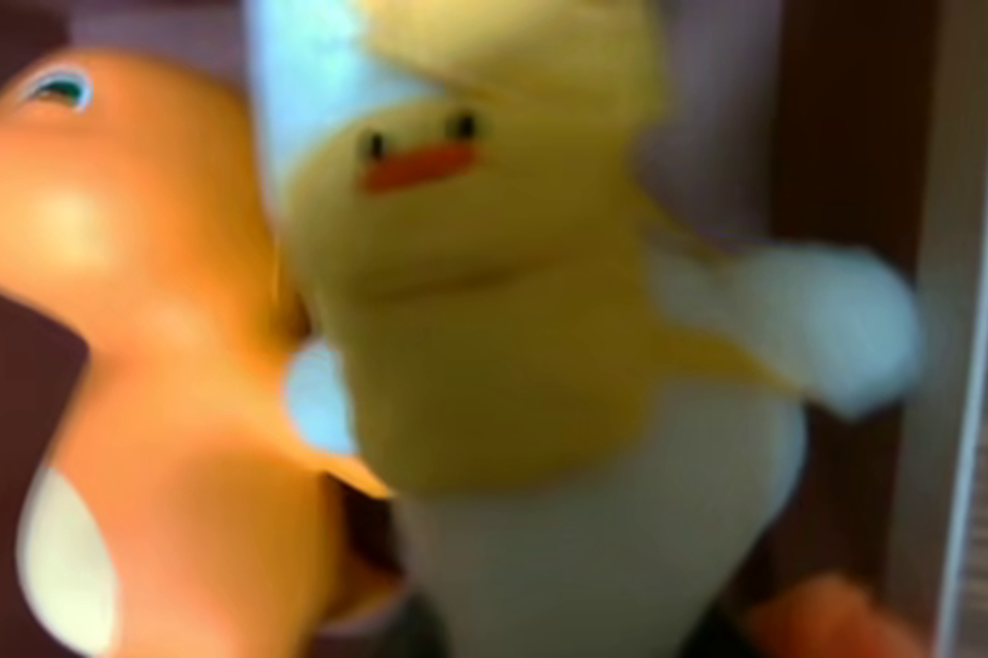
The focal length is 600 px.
Operator: Report the distance the orange toy animal at (185, 554) lies ahead of the fingertips along the gripper's heading. Use cm. Digits only.
Robot: 1.2
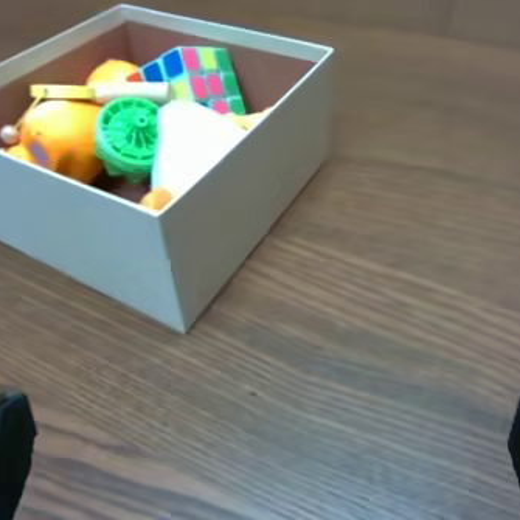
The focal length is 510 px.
Operator: Report the distance the colourful puzzle cube at (196, 69) lies ahead of the fingertips along the gripper's heading. Use cm. Digits only.
Robot: 30.6
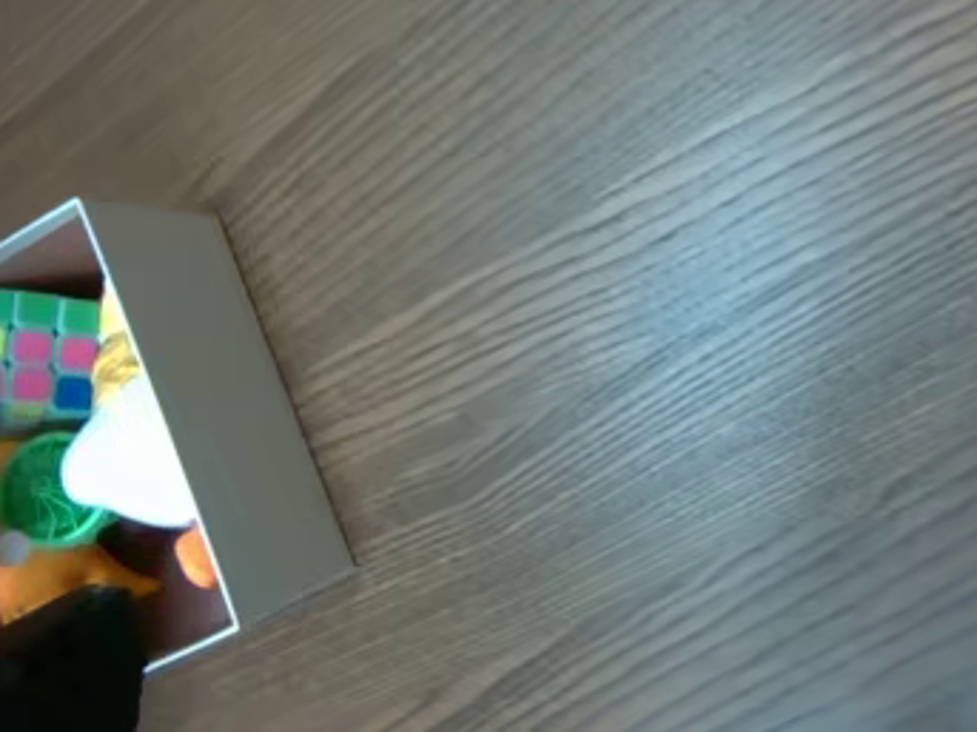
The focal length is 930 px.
Operator: Report the distance the colourful puzzle cube at (27, 334) lies ahead of the fingertips along the gripper's heading. Use cm. Digits only.
Robot: 30.6
